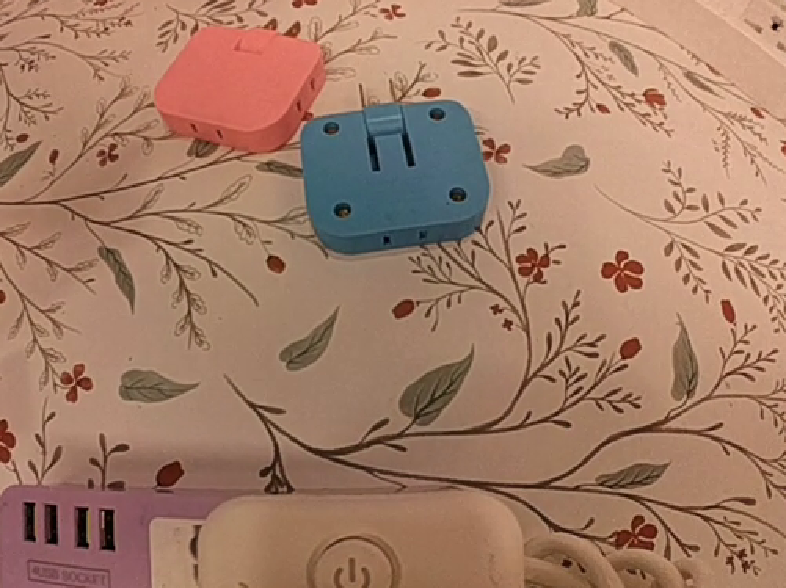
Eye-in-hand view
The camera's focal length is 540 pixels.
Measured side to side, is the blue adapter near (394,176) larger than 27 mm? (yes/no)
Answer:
Yes.
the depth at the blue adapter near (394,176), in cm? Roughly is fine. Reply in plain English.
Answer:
The blue adapter near (394,176) lies at roughly 18 cm from the camera.
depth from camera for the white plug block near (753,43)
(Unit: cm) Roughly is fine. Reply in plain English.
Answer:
Relative to the camera, the white plug block near (753,43) sits at a depth of 17 cm.
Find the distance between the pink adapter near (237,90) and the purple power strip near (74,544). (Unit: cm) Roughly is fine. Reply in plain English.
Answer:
Taking depth into account, the pink adapter near (237,90) and the purple power strip near (74,544) are 18 cm apart.
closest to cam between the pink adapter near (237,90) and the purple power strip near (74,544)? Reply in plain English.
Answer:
Checking the pink adapter near (237,90) against the purple power strip near (74,544), the one with less depth is the purple power strip.
